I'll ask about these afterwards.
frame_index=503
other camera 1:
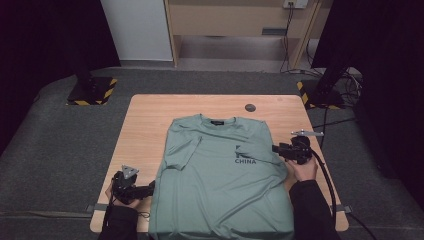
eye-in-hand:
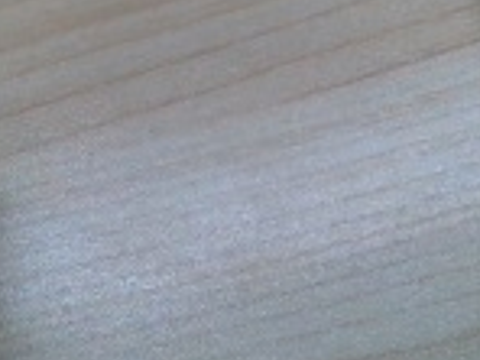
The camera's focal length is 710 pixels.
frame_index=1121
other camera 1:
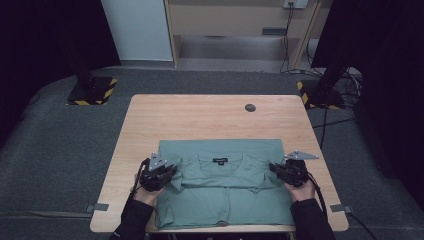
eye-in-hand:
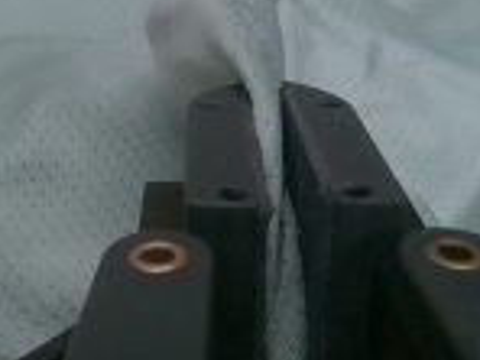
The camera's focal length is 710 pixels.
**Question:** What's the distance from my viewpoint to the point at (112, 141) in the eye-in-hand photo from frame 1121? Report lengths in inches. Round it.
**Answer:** 6 inches, roughly.

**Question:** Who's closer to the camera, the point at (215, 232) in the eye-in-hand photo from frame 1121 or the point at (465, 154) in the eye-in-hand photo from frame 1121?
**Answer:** Should be the point at (215, 232) in the eye-in-hand photo from frame 1121.

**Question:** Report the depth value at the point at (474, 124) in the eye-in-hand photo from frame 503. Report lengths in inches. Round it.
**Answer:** It's roughly 4 inches from the lens.

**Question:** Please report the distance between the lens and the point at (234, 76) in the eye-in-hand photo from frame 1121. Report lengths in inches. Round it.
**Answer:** Roughly 5 inches from the viewpoint.

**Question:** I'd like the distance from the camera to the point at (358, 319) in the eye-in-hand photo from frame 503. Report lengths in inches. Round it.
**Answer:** Close to 4 inches.

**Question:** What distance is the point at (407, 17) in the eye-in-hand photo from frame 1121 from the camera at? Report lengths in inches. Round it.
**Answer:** 8 inches from the camera.

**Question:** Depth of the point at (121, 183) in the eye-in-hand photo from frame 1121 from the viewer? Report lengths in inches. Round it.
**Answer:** It's 6 inches away.

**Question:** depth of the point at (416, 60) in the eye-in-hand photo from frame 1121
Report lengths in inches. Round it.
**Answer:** It's about 8 inches away.

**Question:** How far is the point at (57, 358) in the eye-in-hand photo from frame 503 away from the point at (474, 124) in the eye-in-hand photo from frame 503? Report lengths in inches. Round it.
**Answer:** Roughly 3 inches.

